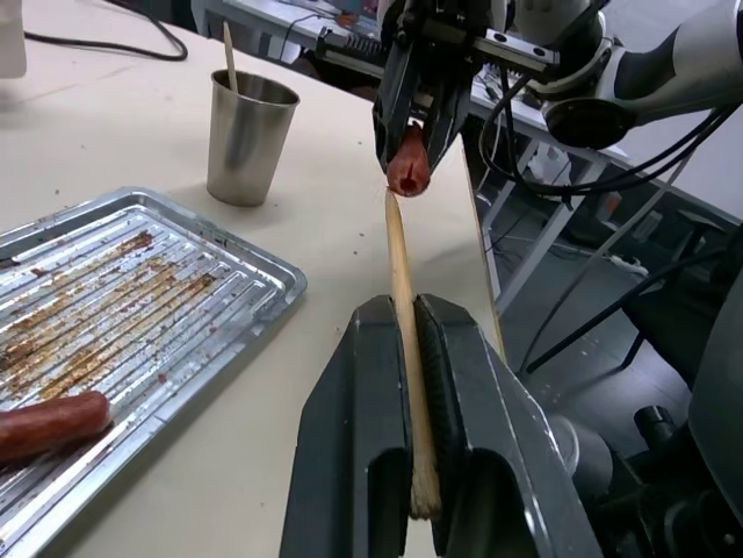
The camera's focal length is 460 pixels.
Would it be a mistake to say the reddish-brown sausage at (42, 427) is farther from the camera than the grey metal cup at (251, 121)?

Yes

Leaving out the nearer of the wooden skewer at (424, 494) and the grey metal cup at (251, 121) to the camera, is the grey metal cup at (251, 121) the one left?

Yes

If a laser pointer held at the grey metal cup at (251, 121) put its dot on the reddish-brown sausage at (42, 427), in which direction across the image was it shining, left or right?

Left

Discarding the one that sits higher in the picture, which of the grey metal cup at (251, 121) or the wooden skewer at (424, 494) is kept?

The wooden skewer

Relative to the reddish-brown sausage at (42, 427), does the wooden skewer at (424, 494) belong to the foreground or the background of the shot?

The foreground

So that the arms' paths don't cross, which object should the right-hand arm in the image handle, the reddish-brown sausage at (42, 427) or the wooden skewer at (424, 494)?

The wooden skewer

